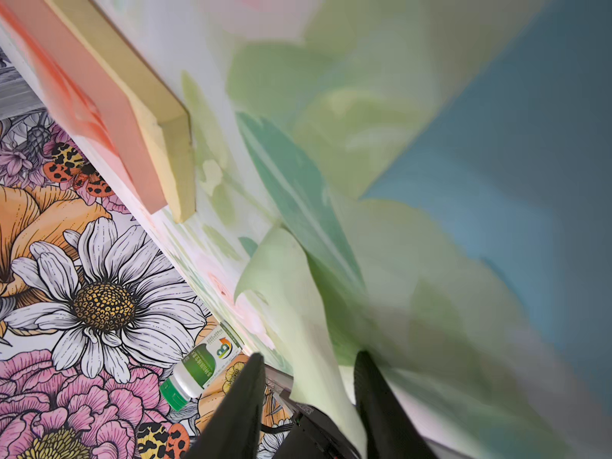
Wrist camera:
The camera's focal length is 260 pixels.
Input: Roughly how much farther back than point (329, 436) is point (186, 432)? I need it in meters.
Output: 0.246 m
Input: please estimate depth for point (448, 428)
I need it in meters.
Output: 0.082 m
Input: What distance is there between point (95, 322) and point (258, 423)? I need it in meters.
Output: 0.553 m
Input: I'd like the distance from the camera to point (243, 153). I need it in meters.
Output: 0.073 m
Input: Under 0.2 m from the camera, point (166, 98)?
Output: yep
Input: Work out how far point (95, 322) is from the camera's viewpoint. I need it in meters.
Output: 0.492 m
Input: I'm wondering how far point (448, 428) is from point (243, 153). I need it in meters.
Output: 0.101 m
